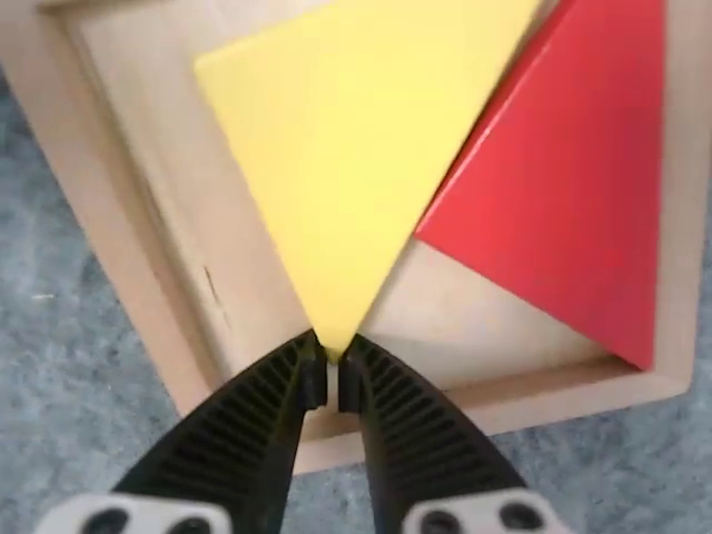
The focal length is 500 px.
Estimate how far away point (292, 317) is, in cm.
12.3
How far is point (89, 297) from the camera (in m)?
0.116
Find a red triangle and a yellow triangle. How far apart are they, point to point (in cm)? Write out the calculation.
Red triangle: pixel (567, 200), depth ≈ 11.0 cm
Yellow triangle: pixel (356, 146), depth ≈ 10.3 cm
Difference across the image ≈ 4.7 cm
Depth difference = 11.0 − 10.3 = 0.7 cm
Distance = √(difference across the image² + depth difference²) = √(4.7² + 0.7²) = 4.8 cm
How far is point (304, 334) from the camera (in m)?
0.122
